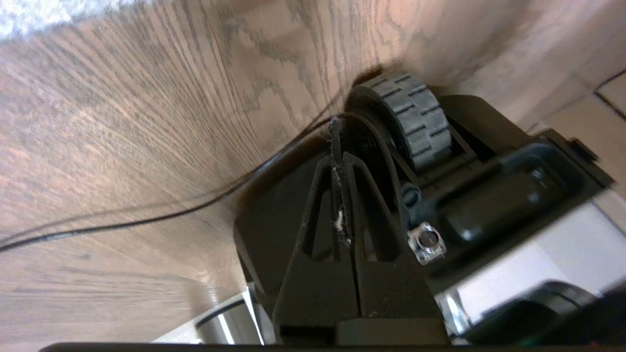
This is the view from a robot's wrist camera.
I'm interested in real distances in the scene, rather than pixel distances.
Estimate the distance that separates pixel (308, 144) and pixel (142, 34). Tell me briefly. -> Somewhere around 29 cm.
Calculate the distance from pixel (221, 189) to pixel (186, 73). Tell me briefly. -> It's about 22 cm.
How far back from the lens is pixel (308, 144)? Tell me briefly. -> Somewhere near 49 cm.
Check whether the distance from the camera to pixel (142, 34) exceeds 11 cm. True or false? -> true
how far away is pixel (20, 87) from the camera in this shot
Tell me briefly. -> The depth is 21 cm.
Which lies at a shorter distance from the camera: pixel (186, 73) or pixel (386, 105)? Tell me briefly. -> Pixel (186, 73) is in front.
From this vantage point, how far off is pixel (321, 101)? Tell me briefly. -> About 41 cm from the camera.
